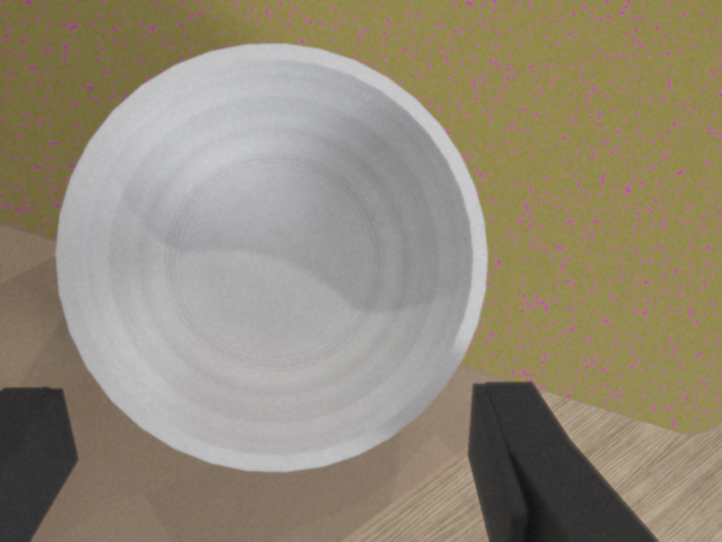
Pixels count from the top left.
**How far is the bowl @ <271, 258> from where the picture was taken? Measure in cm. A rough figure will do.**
roughly 14 cm

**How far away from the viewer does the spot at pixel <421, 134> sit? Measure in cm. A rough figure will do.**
roughly 13 cm

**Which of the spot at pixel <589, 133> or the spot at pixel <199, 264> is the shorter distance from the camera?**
the spot at pixel <199, 264>

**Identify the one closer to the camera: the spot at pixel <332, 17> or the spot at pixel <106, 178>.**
the spot at pixel <106, 178>

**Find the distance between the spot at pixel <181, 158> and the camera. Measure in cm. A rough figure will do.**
roughly 14 cm

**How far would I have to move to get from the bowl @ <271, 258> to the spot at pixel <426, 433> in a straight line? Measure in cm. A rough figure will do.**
roughly 6 cm

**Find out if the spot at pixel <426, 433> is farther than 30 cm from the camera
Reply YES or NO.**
NO

